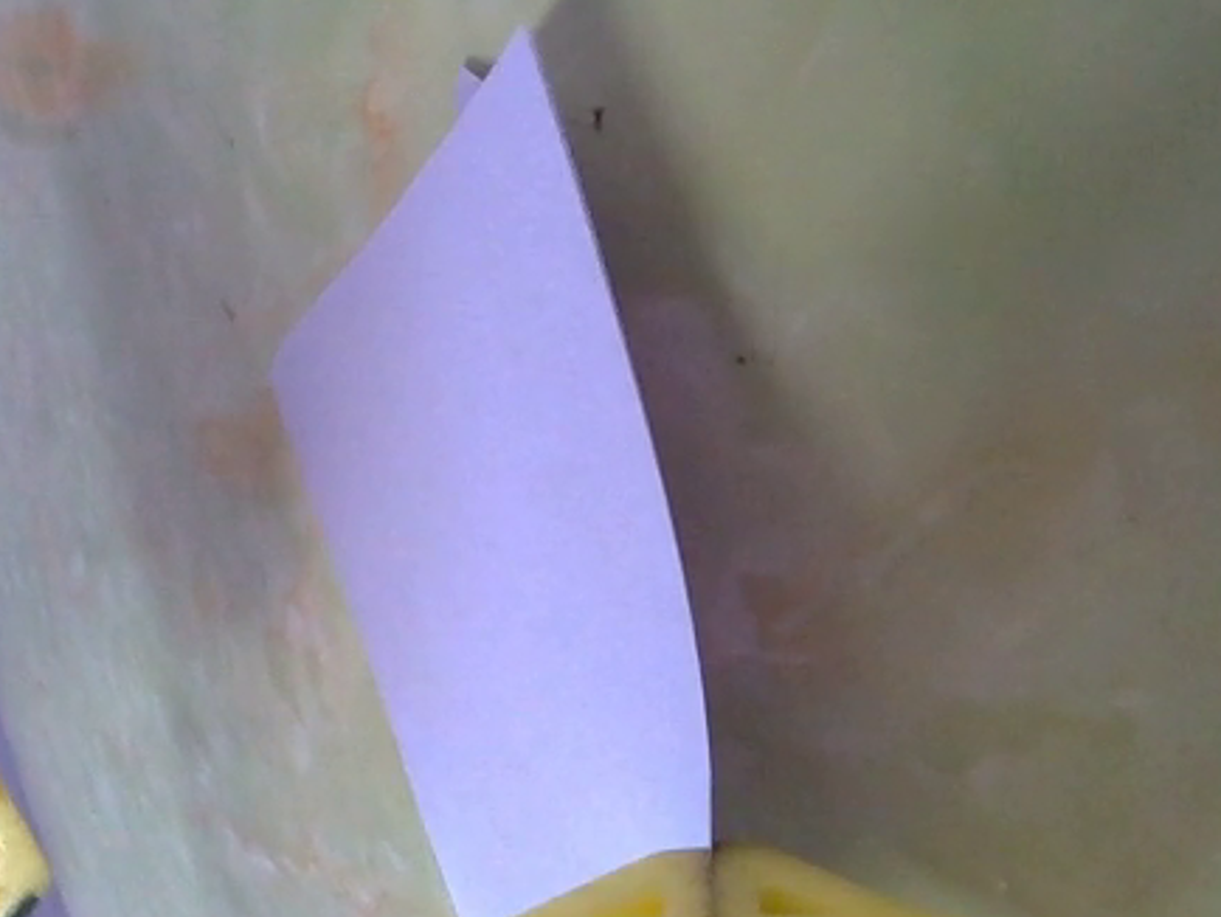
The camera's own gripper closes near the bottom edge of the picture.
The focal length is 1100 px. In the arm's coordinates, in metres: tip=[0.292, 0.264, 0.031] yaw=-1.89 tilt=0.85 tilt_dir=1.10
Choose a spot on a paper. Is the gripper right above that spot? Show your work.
Paper: at (454, 383)
Going straight down, the gripper lands at: (854, 810)
Error right in the picture ≈ -0.062 m
Error up in the picture ≈ 0.032 m
Picture right, in the arm's axes = (cos(yaw), sin(yaw)) = (cos(-1.89), sin(-1.89)) = (-0.314, -0.949)
Picture up, in the arm's axes = (-sin(yaw), cos(yaw)) = (0.949, -0.314)
Move = error right * picture right + error up * picture up = -0.062 * (-0.314, -0.949) + 0.032 * (0.949, -0.314) = (0.050, 0.049) m
Target = tip + move = (0.292, 0.264) + (0.050, 0.049) = (0.342, 0.313) m
Length of the move = sqrt(0.050^2 + 0.049^2) = 0.070 m
Lined up (within 0.02 m)? 0.070 >= 0.02, so no
